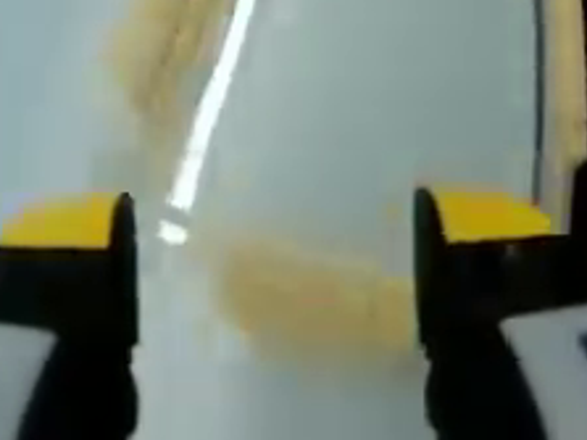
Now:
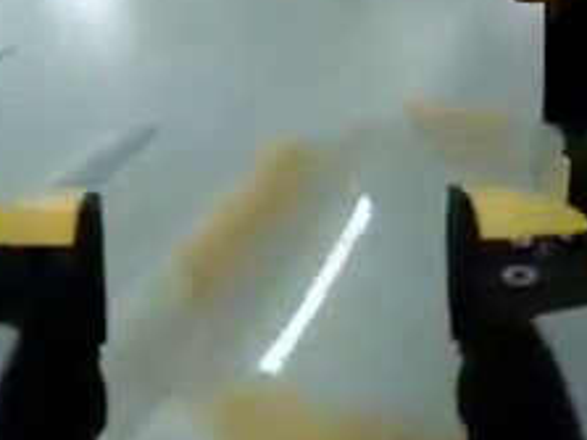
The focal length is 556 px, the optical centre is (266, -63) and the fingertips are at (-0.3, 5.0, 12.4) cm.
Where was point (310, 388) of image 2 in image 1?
[283, 225]
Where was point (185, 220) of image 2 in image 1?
out of view
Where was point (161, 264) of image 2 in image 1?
[93, 69]
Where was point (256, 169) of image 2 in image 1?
out of view
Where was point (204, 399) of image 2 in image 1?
[181, 247]
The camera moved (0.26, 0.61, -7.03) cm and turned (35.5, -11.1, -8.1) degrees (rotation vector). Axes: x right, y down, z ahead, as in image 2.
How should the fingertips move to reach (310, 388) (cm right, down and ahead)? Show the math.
In image 1: (283, 225)
Lens distortion: too large to triangulate
Estimated depth ≈ 15.0 cm
Right of the camera ≈ 1.6 cm
Down from the camera ≈ 16.2 cm
Offset = (right, down, depth) - fingertips = (1.6, 16.2, 15.0) - (-0.3, 5.0, 12.4) = (1.9, 11.2, 2.6) cm
Is that point where the fingertips would close? no
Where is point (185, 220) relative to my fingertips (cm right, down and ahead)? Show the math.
In image 1: out of view, so can't triangulate
Estimated depth ≈ 26.7 cm
Right of the camera ≈ -4.3 cm
Down from the camera ≈ 15.1 cm
Offset = (right, down, depth) - fingertips = (-4.3, 15.1, 26.7) - (-0.3, 5.0, 12.4) = (-4.0, 10.1, 14.3) cm
Is that point where the fingertips would close? no
